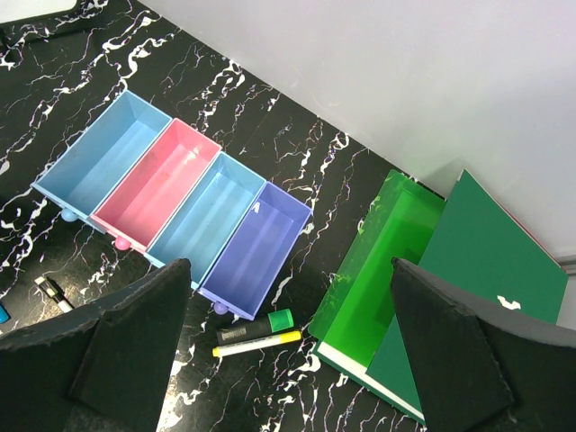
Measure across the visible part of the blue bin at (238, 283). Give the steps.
Physical size ≈ 18.0 cm
Edge pixels: (221, 312), (289, 194)
Apparent size = √((289 - 221)² + (312 - 194)²) = 136 px
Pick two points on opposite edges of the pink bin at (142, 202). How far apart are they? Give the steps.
Physical size ≈ 17.5 cm
Edge pixels: (115, 237), (201, 135)
Apparent size = √((201 - 115)² + (237 - 135)²) = 133 px
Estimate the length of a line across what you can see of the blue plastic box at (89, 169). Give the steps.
Physical size ≈ 17.9 cm
Edge pixels: (62, 214), (136, 96)
Apparent size = √((136 - 62)² + (214 - 96)²) = 139 px
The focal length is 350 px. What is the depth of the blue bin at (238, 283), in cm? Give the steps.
Distance = focal length × physical size / apparent size = 350 × 18.0 / 136 = 46.3 cm
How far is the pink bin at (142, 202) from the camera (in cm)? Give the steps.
Distance = focal length × physical size / apparent size = 350 × 17.5 / 133 = 46.1 cm
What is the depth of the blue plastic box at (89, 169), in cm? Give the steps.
Distance = focal length × physical size / apparent size = 350 × 17.9 / 139 = 45.1 cm
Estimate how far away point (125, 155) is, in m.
0.506
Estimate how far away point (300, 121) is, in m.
0.598
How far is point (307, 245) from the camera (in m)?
0.547
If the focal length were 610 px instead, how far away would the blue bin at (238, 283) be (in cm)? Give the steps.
Distance = focal length × physical size / apparent size = 610 × 18.0 / 136 = 80.7 cm
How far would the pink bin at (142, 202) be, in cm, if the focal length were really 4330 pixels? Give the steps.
Distance = focal length × physical size / apparent size = 4330 × 17.5 / 133 = 569.7 cm
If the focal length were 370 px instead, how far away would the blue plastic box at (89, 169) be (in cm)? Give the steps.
Distance = focal length × physical size / apparent size = 370 × 17.9 / 139 = 47.6 cm
